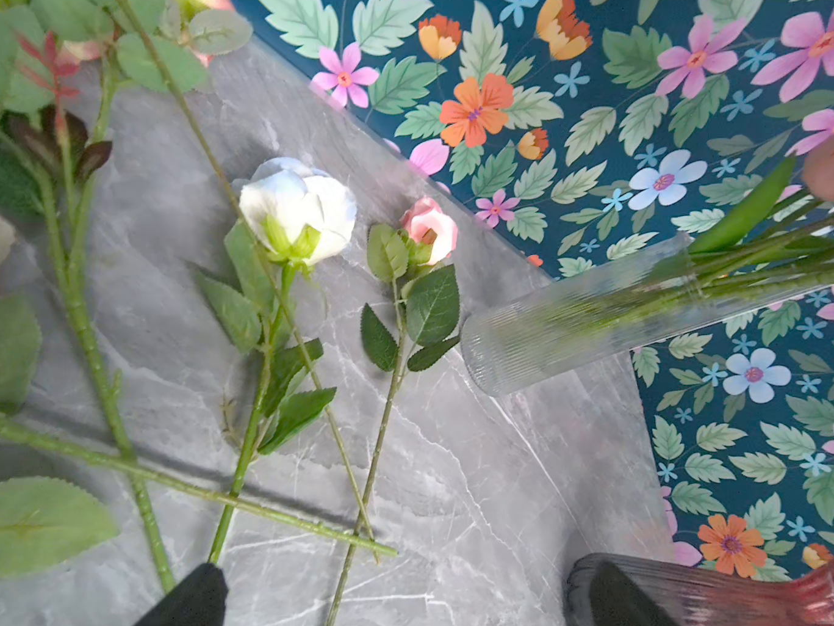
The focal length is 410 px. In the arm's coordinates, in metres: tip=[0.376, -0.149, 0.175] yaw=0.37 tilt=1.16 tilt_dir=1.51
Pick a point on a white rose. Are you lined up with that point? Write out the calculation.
White rose: at (289, 191)
Spot straight below the gripper: (183, 591)
Error right in the image: about -0.011 m, ignoring height (the point only appears right of the landing spot because of the viewpoint)
Error up in the image: about 0.198 m
Image right, in the arm's axes = (cos(yaw), sin(yaw)) = (cos(0.37), sin(0.37)) = (0.932, 0.362)
Image up, in the arm's axes = (-sin(yaw), cos(yaw)) = (-0.362, 0.932)
Move = error right * image right + error up * image up = -0.011 * (0.932, 0.362) + 0.198 * (-0.362, 0.932) = (-0.082, 0.181) m
Target = tip + move = (0.376, -0.149) + (-0.082, 0.181) = (0.294, 0.032) m
Distance to move = sqrt((-0.082)^2 + 0.181^2) = 0.199 m
Lined up (within 0.02 m)? 0.199 >= 0.02, so no
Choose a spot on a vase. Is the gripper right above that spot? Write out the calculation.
Vase: at (635, 300)
Spot straight below the gripper: (183, 591)
Error right in the image: about 0.234 m
Error up in the image: about 0.188 m
Image right, in the arm's axes = (cos(yaw), sin(yaw)) = (cos(0.37), sin(0.37)) = (0.932, 0.362)
Image up, in the arm's axes = (-sin(yaw), cos(yaw)) = (-0.362, 0.932)
Move = error right * image right + error up * image up = 0.234 * (0.932, 0.362) + 0.188 * (-0.362, 0.932) = (0.150, 0.260) m
Target = tip + move = (0.376, -0.149) + (0.150, 0.260) = (0.526, 0.111) m
Distance to move = sqrt(0.150^2 + 0.260^2) = 0.300 m
Lined up (within 0.02 m)? 0.300 >= 0.02, so no
